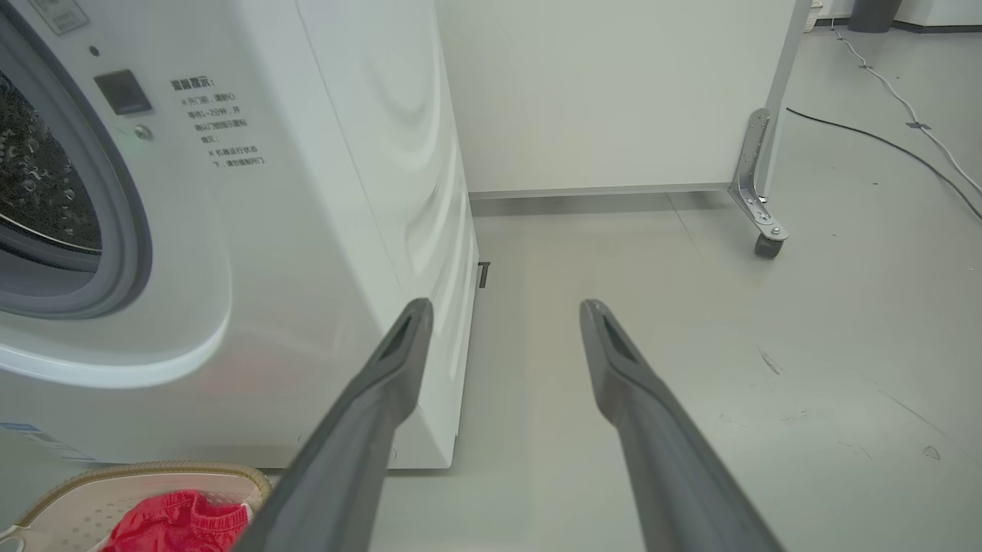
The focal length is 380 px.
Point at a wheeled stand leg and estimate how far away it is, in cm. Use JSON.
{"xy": [772, 238], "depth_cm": 66.6}
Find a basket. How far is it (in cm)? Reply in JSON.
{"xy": [73, 518], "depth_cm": 35.8}
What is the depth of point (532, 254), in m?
0.79
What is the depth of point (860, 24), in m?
1.99
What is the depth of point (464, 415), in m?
0.52
